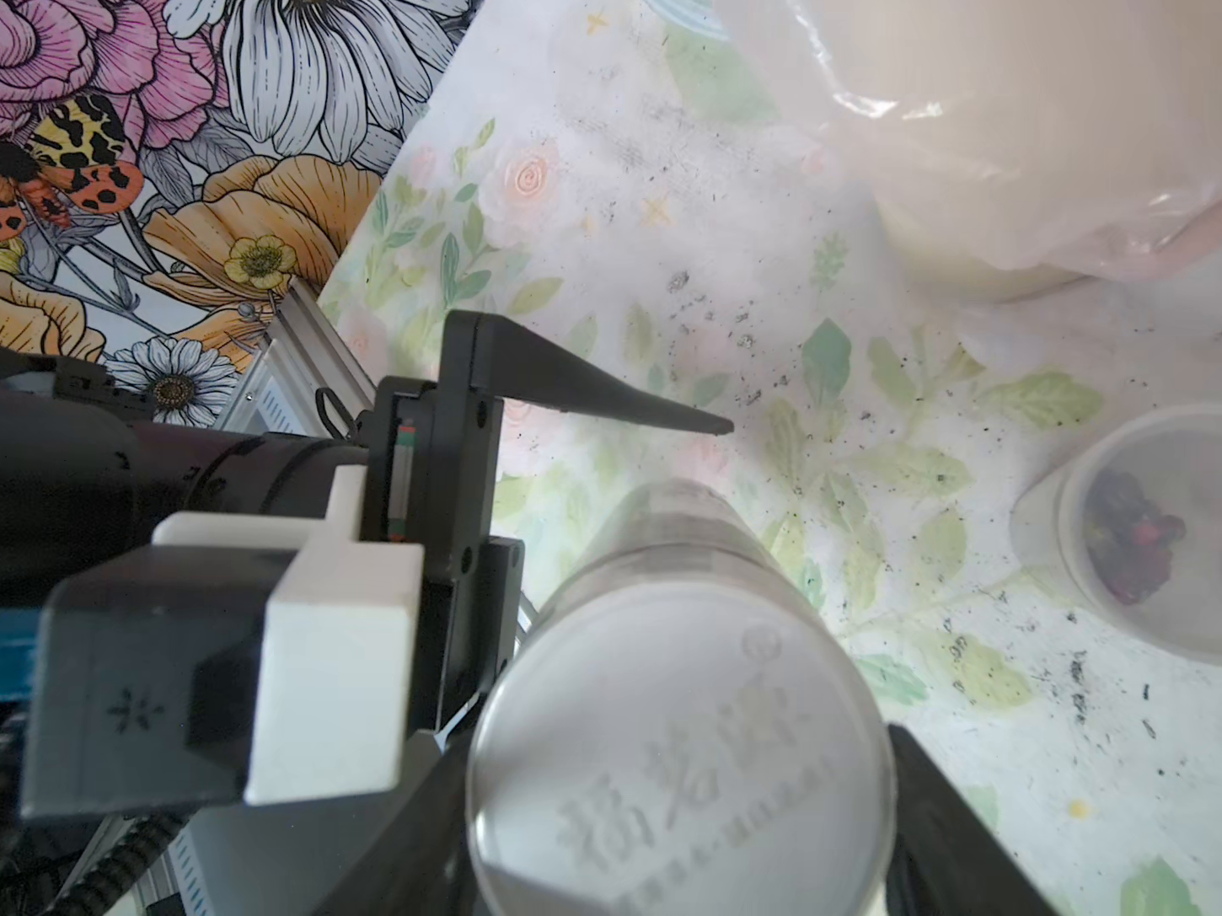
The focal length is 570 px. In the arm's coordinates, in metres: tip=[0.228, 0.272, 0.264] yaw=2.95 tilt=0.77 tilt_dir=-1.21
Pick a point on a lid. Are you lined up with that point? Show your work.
Lid: at (681, 780)
Where the gripper would land, going straight down: (678, 756)
Offset right in the picture: about 0.007 m
Offset up in the picture: about 0.001 m
Picture right, in the arm's axes = (cos(yaw), sin(yaw)) = (cos(2.95), sin(2.95)) = (-0.982, 0.190)
Picture up, in the arm's axes = (-sin(yaw), cos(yaw)) = (-0.190, -0.982)
Move = offset right * picture right + offset up * picture up = 0.007 * (-0.982, 0.190) + 0.001 * (-0.190, -0.982) = (-0.007, 0.000) m
Target = tip + move = (0.228, 0.272) + (-0.007, 0.000) = (0.221, 0.272) m
Length of the move = sqrt((-0.007)^2 + 0.000^2) = 0.007 m
Lined up (within 0.02 m)? 0.007 < 0.02, so yes
